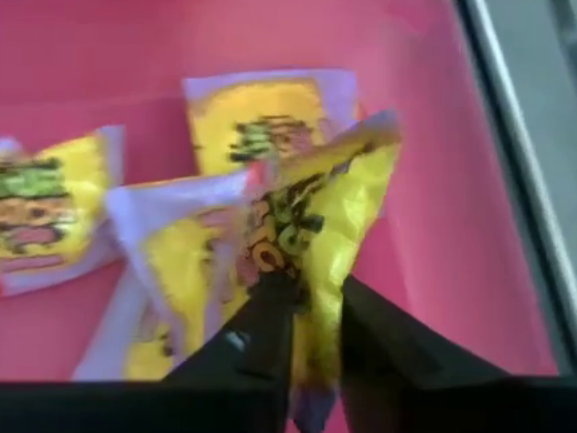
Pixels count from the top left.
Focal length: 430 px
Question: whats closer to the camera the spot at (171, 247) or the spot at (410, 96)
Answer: spot at (171, 247)

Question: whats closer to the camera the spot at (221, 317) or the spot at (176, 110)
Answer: spot at (221, 317)

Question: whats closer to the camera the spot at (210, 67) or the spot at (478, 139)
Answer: spot at (478, 139)

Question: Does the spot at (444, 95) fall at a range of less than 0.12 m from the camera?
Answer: No.

